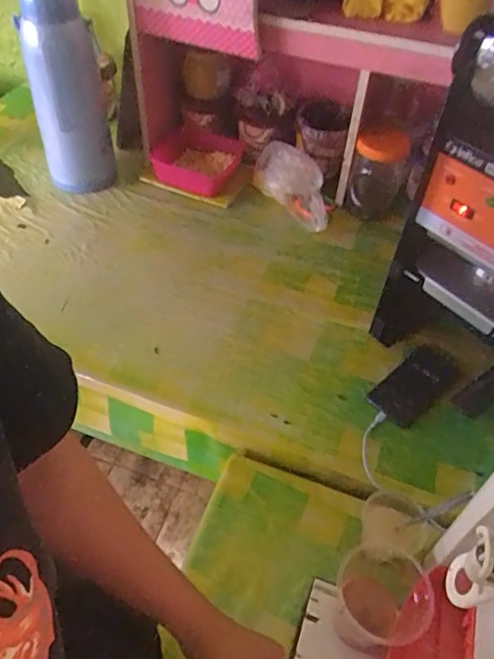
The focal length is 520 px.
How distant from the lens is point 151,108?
107.2 centimetres

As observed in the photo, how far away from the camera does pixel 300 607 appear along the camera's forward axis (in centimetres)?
59.4

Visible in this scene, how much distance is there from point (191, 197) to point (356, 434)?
0.618 meters

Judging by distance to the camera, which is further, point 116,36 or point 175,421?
point 116,36

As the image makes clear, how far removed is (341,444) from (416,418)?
0.118 m

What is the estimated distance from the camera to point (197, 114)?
1.145m

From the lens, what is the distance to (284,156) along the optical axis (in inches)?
39.71

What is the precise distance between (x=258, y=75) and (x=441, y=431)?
770mm

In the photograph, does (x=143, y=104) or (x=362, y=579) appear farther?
(x=143, y=104)

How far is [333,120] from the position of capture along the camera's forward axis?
1.008 metres

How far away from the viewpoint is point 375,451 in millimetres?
727

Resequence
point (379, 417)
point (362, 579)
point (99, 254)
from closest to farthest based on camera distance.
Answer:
point (362, 579)
point (379, 417)
point (99, 254)

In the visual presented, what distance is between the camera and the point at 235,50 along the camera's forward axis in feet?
2.948

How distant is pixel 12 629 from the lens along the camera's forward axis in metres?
0.203

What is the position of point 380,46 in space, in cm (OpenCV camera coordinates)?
(21.9, -46.5, 84.5)

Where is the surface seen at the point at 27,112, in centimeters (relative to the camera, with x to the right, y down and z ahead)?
(-55.1, -54.4, 128.6)

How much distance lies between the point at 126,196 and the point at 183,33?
1.111 feet

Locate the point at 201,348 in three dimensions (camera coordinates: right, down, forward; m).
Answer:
(-0.072, 0.029, 0.816)

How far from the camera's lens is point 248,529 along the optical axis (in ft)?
2.119

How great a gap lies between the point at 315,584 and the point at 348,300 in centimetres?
46.9

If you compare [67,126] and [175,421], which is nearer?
[175,421]

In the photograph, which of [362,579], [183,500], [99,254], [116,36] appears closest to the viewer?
[362,579]

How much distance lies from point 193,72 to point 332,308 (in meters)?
0.597
